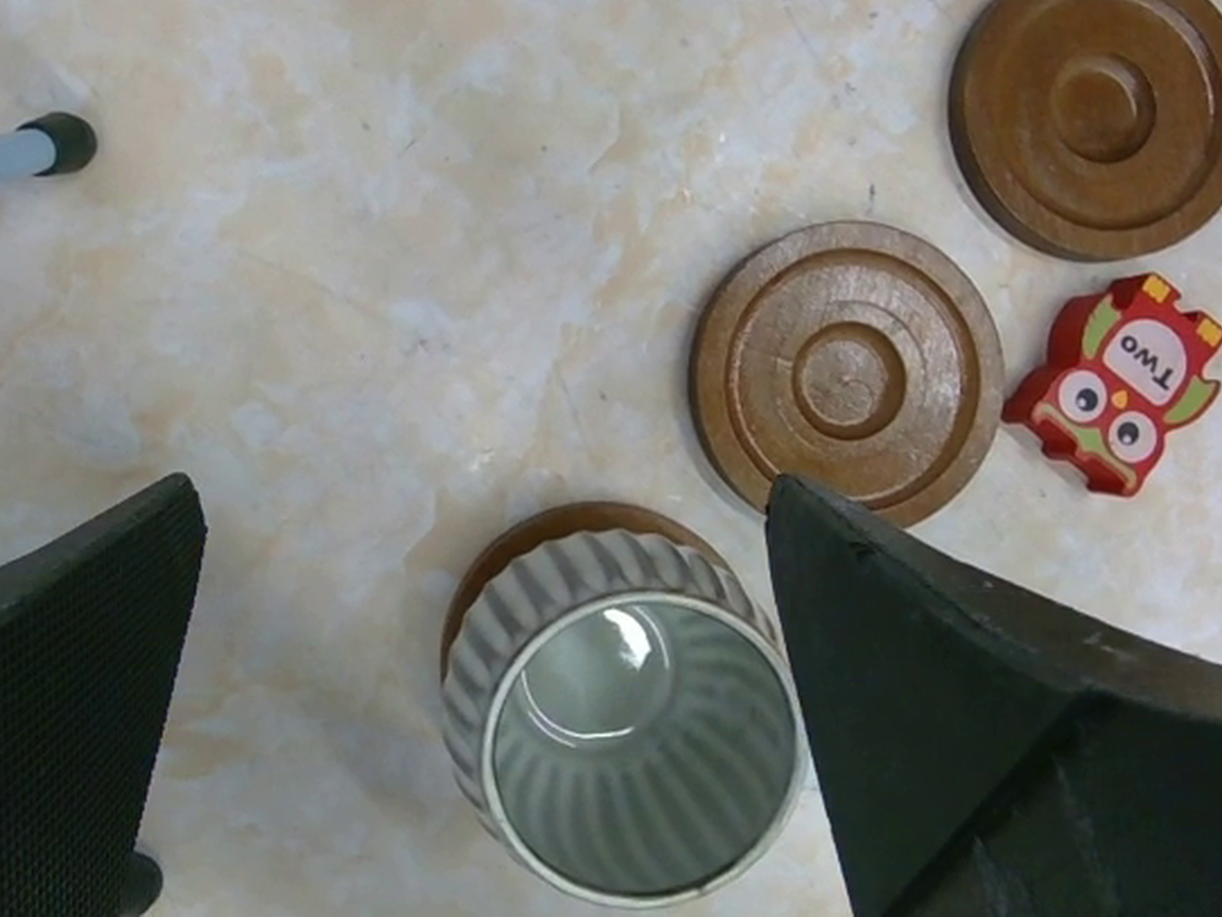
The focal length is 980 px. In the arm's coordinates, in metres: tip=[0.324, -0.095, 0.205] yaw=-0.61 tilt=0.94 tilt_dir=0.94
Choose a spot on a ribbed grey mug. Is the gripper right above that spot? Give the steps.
Ribbed grey mug: at (624, 735)
Where the gripper would land: (467, 469)
Offset right in the image ~ 0.053 m
Offset up in the image ~ -0.088 m
Image right, in the arm's axes = (cos(yaw), sin(yaw)) = (cos(-0.61), sin(-0.61)) = (0.820, -0.573)
Image up, in the arm's axes = (-sin(yaw), cos(yaw)) = (0.573, 0.820)
Move = offset right * image right + offset up * image up = 0.053 * (0.820, -0.573) + (-0.088) * (0.573, 0.820) = (-0.007, -0.103) m
Goal = tip + move = (0.324, -0.095) + (-0.007, -0.103) = (0.317, -0.198) m
Distance to move = sqrt((-0.007)**2 + (-0.103)**2) = 0.103 m
Lined up (within 0.02 m)? 0.103 >= 0.02, so no
